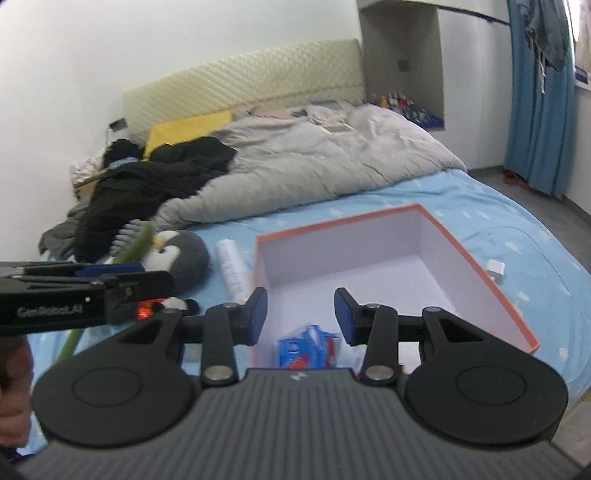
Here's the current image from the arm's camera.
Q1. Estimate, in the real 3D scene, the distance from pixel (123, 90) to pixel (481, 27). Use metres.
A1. 2.72 meters

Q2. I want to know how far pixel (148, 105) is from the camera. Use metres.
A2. About 1.68 meters from the camera.

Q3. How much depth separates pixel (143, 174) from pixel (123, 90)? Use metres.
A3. 0.91 meters behind.

